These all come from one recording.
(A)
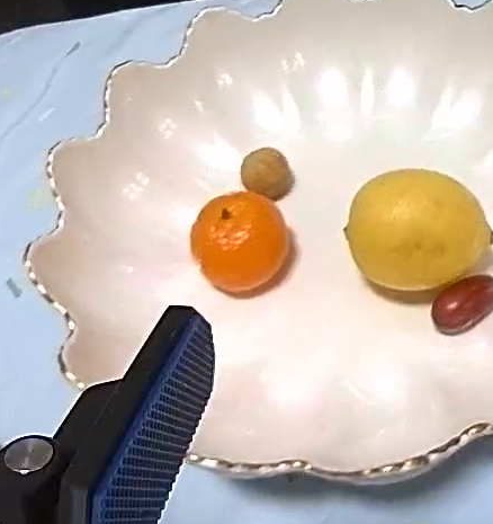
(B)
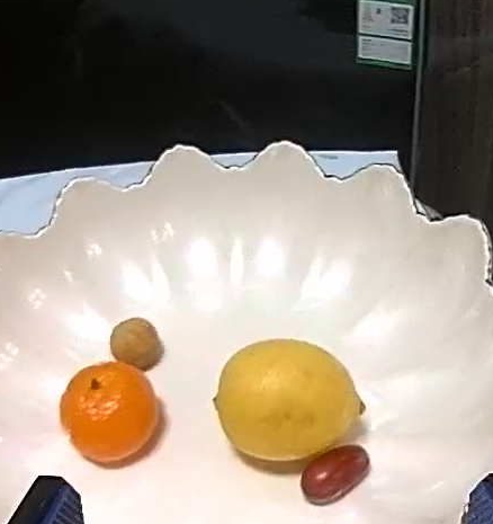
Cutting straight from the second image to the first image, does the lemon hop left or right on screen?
right
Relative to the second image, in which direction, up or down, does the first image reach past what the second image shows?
down
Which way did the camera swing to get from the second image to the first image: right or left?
left
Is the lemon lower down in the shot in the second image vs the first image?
yes
